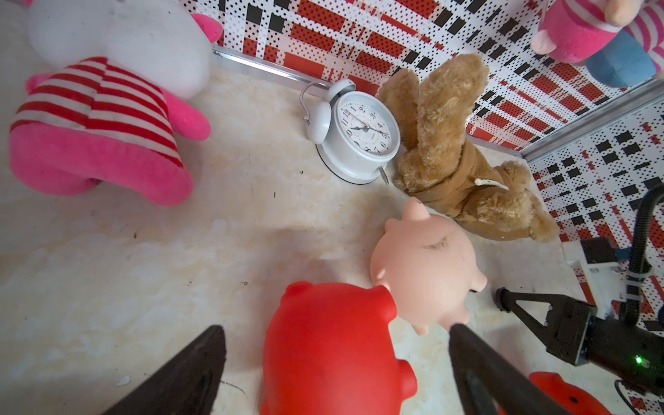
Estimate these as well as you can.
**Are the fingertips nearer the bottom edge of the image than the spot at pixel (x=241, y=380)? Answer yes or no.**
No.

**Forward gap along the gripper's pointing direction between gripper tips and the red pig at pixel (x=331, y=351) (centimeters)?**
Around 3.1 centimeters to go.

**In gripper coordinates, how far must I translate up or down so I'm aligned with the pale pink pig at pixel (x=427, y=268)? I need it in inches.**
Go 2.6 inches down.

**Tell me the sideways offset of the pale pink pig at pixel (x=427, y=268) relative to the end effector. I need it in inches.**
3.5 inches to the right or so.

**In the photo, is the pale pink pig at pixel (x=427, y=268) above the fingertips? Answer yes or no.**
Yes.

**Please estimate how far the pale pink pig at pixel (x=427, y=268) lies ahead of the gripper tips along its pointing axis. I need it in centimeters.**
Roughly 11.3 centimeters.

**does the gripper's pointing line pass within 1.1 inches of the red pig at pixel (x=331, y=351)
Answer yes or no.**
No.

